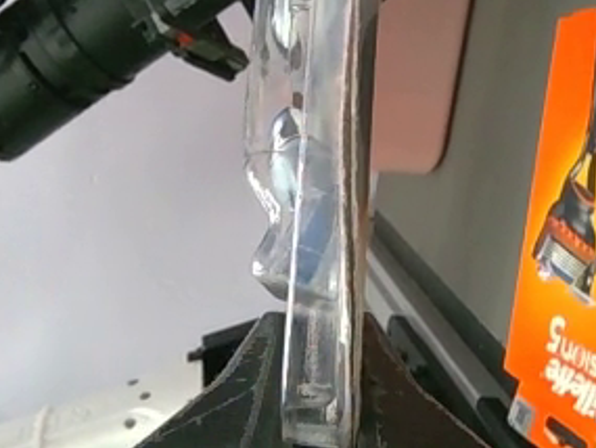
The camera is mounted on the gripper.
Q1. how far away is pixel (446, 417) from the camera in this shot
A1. 96 millimetres

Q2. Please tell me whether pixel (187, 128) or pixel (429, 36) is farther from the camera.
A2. pixel (187, 128)

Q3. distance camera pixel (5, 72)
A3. 362 millimetres

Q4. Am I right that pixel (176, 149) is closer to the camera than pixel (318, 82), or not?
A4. nope

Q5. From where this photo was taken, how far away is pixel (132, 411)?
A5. 490 millimetres

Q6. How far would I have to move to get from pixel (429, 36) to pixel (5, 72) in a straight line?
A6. 288 millimetres

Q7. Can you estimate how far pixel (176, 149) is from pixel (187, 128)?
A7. 22 millimetres

